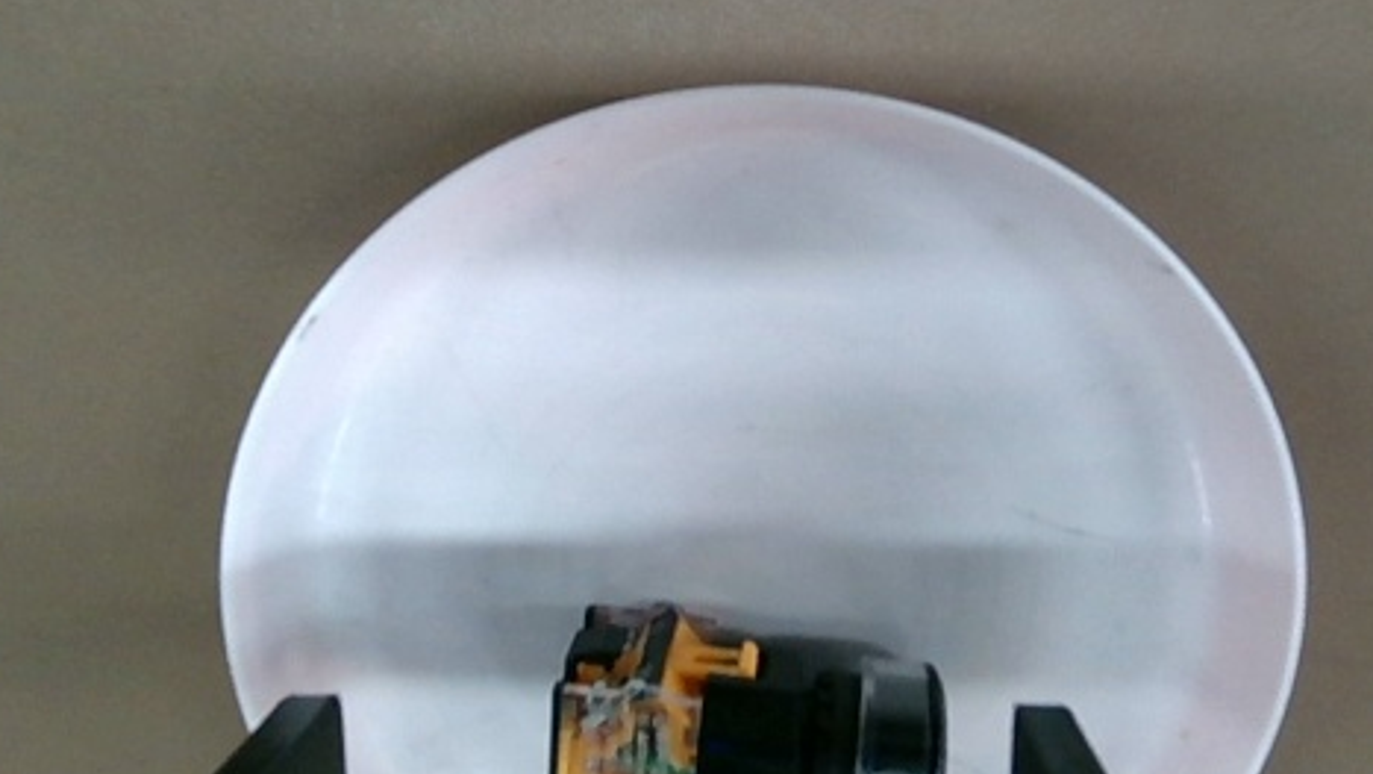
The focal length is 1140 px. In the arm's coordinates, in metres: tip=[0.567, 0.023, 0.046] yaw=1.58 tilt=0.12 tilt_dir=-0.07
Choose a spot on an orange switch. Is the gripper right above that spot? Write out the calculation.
Orange switch: at (727, 743)
Going straight down, the gripper lands at: (704, 577)
Error right in the picture ≈ 0.005 m
Error up in the picture ≈ -0.016 m
Picture right, in the arm's axes = (cos(yaw), sin(yaw)) = (cos(1.58), sin(1.58)) = (-0.009, 1.000)
Picture up, in the arm's axes = (-sin(yaw), cos(yaw)) = (-1.000, -0.009)
Move = error right · picture right + error up · picture up = 0.005 · (-0.009, 1.000) + (-0.016) · (-1.000, -0.009) = (0.016, 0.005) m
Target = tip + move = (0.567, 0.023) + (0.016, 0.005) = (0.583, 0.028) m
Length of the move = √(0.016² + 0.005²) = 0.017 m
Lined up (within 0.02 m)? 0.017 < 0.02, so yes
